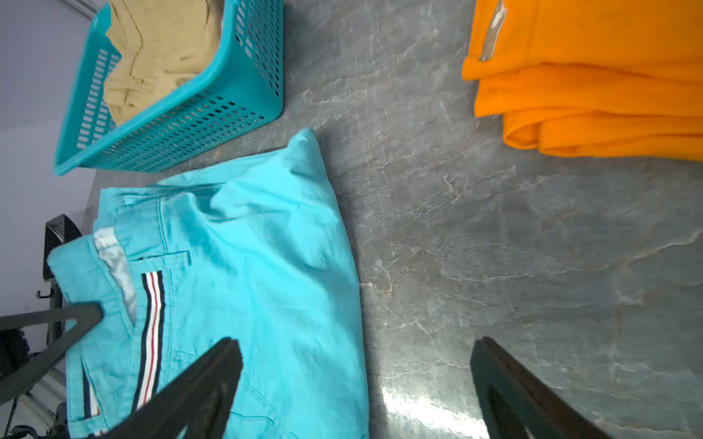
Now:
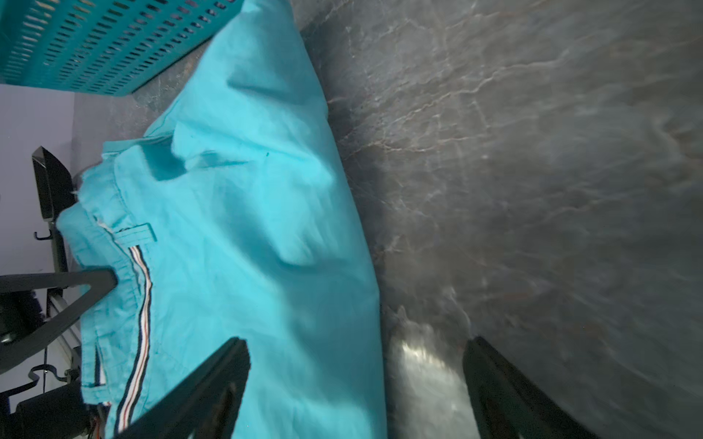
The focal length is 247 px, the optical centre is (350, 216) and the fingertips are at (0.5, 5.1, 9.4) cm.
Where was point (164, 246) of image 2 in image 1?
[199, 268]
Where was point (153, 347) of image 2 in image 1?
[168, 356]
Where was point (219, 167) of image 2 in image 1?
[265, 213]
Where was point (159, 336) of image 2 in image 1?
[176, 345]
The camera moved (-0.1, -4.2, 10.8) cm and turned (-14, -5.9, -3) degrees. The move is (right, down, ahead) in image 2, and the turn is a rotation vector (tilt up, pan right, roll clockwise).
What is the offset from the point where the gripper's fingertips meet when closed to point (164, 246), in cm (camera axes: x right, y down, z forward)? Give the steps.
Match in image 1: (199, 268)
Lens distortion: small
Without the rotation = (199, 268) rotated by (14, 5.9, 3) degrees = (233, 199)
Shift in x = 233 − 164 = 69 px
Pixels from centre = 233 − 350 = -117 px
Depth = (focal length × move right − pixels from centre × move ahead) ÷ shift = (247 × (-0.1) − (-117) × 10.8) ÷ 69 = (-24.7 − (-1263.6)) ÷ 69 = 1238.9 ÷ 69 = 18.0 cm
Right of the camera = (x − centre x) × depth ÷ focal length = (164 − 350) × 18.0 ÷ 247 = -13.6 cm
Down from the camera = (y − centre y) × depth ÷ focal length = (246 − 216) × 18.0 ÷ 247 = 2.2 cm
From the fingertips = (right, down, depth) − fingertips = (-13.6, 2.2, 18.0) − (0.5, 5.1, 9.4) = (-14.1, -2.9, 8.6) cm
Between the fingers? no
